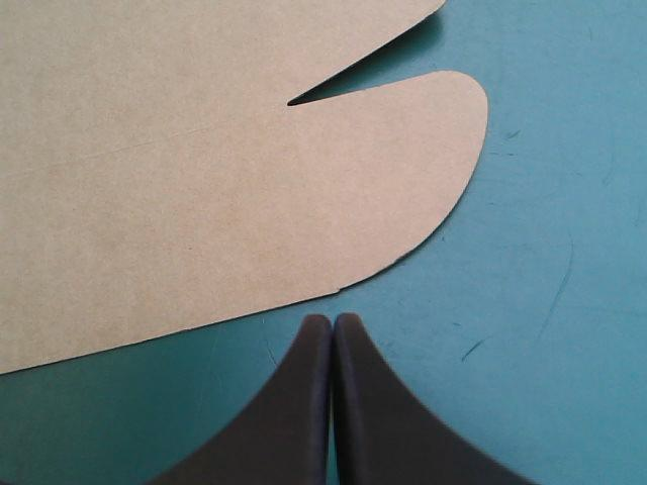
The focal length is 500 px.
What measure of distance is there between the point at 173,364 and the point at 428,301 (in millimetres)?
113

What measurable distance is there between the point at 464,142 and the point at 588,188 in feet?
0.19

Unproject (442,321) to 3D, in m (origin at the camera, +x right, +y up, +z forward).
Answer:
(0.051, -0.044, 0.212)

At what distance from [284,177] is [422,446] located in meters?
0.18

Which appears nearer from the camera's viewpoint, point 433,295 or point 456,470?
point 456,470

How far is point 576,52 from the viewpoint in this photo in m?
0.25

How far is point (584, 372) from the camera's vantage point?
20.0cm

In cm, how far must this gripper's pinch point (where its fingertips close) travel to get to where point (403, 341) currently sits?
9.6

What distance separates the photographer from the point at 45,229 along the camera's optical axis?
246 mm

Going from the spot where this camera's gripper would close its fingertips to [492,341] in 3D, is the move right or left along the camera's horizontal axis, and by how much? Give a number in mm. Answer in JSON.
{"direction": "right", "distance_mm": 69}

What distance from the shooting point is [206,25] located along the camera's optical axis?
0.28 m

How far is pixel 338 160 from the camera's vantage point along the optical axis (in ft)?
0.80

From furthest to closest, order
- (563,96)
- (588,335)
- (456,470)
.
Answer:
(563,96)
(588,335)
(456,470)

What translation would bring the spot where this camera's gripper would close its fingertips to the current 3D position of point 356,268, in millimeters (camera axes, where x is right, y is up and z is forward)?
(14, 10, 101)

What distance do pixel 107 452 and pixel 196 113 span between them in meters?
0.16

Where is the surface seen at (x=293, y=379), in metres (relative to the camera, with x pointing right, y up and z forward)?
(-0.005, -0.028, 0.088)

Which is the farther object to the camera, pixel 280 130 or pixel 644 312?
pixel 280 130

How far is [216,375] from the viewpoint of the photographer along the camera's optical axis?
0.700ft

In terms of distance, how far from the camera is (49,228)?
0.807 feet

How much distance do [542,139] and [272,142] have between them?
129mm

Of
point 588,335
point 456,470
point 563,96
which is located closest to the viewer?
point 456,470

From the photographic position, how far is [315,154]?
246 mm

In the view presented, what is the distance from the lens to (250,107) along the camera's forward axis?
0.851ft

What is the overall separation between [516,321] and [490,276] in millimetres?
21

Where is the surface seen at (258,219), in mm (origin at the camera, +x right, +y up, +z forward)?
(-31, 0, 237)

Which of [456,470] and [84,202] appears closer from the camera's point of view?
[456,470]

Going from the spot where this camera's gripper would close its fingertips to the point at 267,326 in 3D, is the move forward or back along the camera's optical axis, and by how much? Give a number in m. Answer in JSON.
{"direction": "forward", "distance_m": 0.096}
